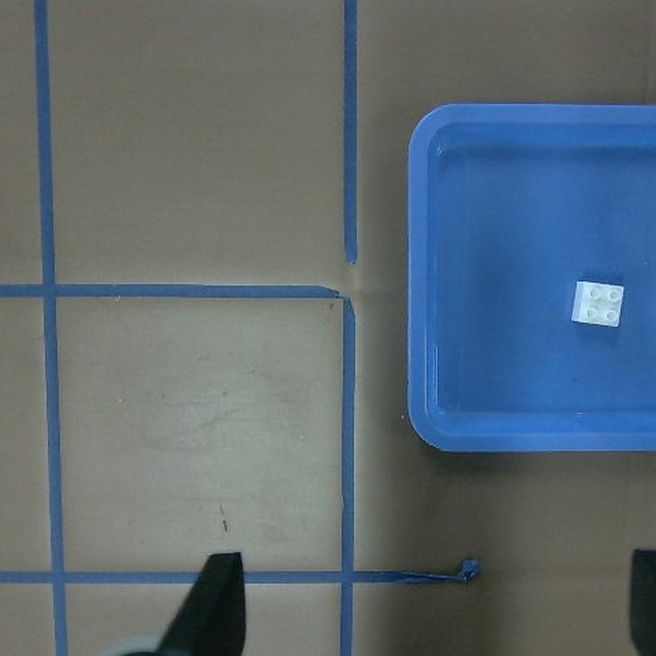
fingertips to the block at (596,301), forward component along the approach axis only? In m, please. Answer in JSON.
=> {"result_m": 0.351}
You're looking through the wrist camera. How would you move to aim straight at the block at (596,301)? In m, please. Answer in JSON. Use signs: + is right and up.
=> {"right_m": 0.147, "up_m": 0.042}
